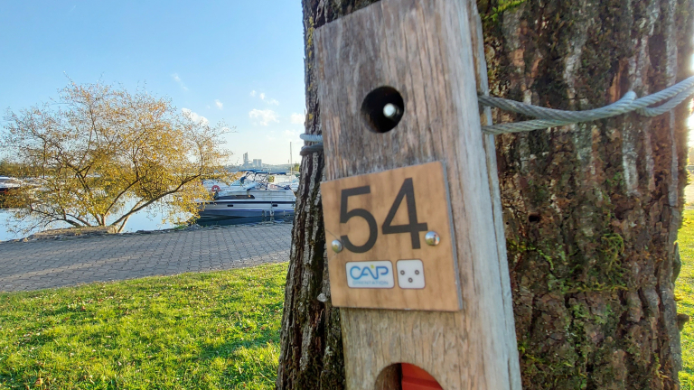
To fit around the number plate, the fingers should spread 3.9 in.
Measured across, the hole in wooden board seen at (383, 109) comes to 1.5 in.
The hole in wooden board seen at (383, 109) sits 14.2 in from the camera.
